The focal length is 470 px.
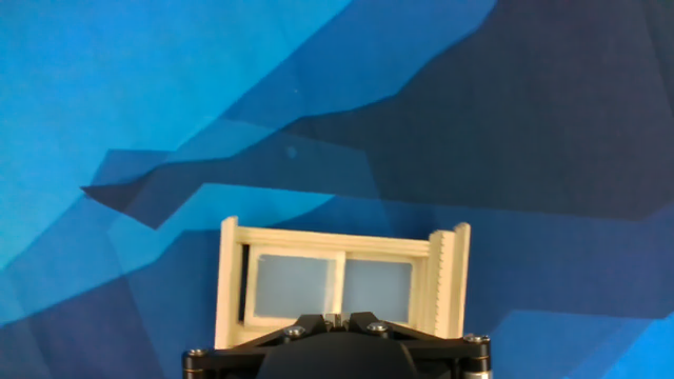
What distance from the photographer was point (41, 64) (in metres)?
0.293

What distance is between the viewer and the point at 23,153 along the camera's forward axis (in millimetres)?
298

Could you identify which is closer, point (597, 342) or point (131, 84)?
point (131, 84)

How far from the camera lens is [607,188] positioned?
308 millimetres

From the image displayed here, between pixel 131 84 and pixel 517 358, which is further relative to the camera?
pixel 517 358

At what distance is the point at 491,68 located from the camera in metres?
0.298

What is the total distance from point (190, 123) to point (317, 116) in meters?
0.080

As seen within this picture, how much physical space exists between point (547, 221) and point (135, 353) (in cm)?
28.1

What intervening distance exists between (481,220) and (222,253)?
0.165 metres

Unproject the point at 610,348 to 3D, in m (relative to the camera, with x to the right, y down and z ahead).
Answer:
(0.180, 0.102, 0.319)

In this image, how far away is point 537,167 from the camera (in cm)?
30.5

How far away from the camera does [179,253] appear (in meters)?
0.306

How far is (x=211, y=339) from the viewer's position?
0.312m

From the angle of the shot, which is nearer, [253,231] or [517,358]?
[253,231]

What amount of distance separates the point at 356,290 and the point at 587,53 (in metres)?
0.207

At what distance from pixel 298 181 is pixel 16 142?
0.177 meters

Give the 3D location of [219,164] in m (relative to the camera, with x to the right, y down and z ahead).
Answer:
(-0.077, -0.020, 0.301)

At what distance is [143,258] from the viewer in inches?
12.04

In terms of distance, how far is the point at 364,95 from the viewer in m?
0.298

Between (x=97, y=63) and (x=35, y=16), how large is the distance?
1.85 inches

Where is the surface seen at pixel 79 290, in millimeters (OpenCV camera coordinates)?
(-168, 60, 307)
